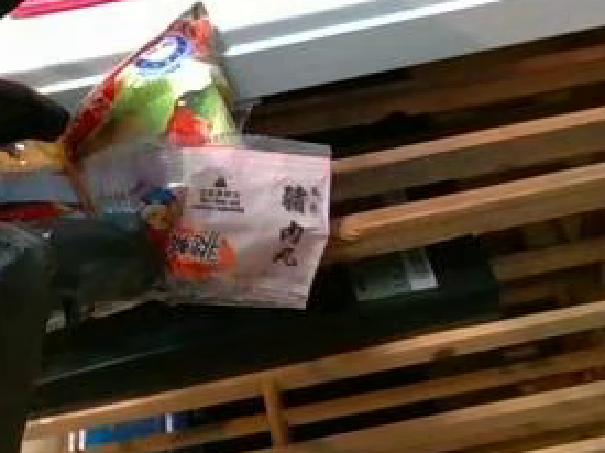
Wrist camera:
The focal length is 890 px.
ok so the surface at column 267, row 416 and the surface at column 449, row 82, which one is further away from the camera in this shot That's the surface at column 267, row 416.
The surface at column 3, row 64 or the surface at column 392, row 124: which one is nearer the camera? The nearer one is the surface at column 3, row 64.
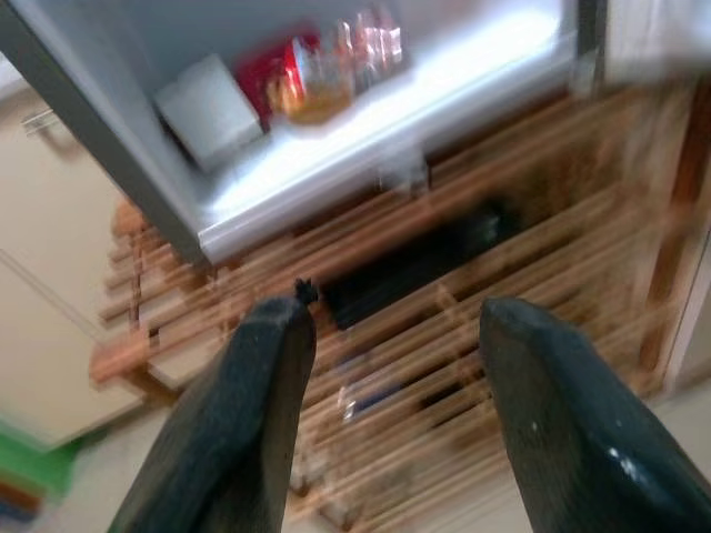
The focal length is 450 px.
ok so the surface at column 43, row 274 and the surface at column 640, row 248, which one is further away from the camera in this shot That's the surface at column 43, row 274.
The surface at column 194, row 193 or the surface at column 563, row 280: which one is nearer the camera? The nearer one is the surface at column 194, row 193.
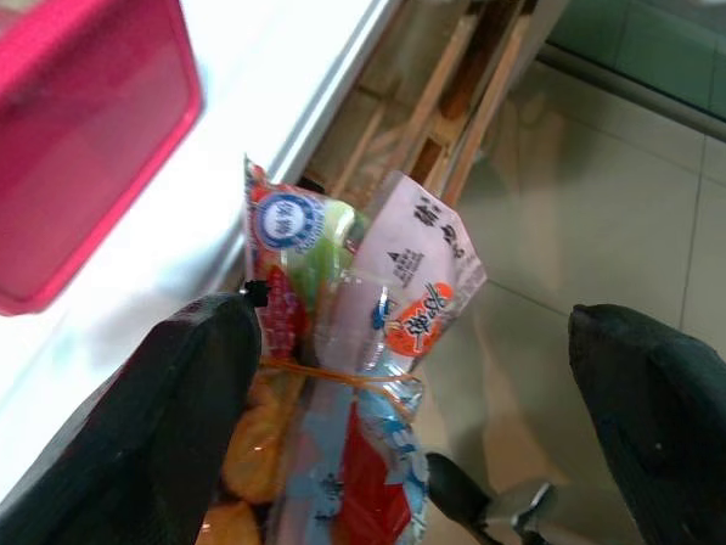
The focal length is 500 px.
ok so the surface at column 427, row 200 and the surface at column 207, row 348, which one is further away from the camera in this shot That's the surface at column 427, row 200.
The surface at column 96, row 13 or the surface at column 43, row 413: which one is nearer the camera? The nearer one is the surface at column 96, row 13.
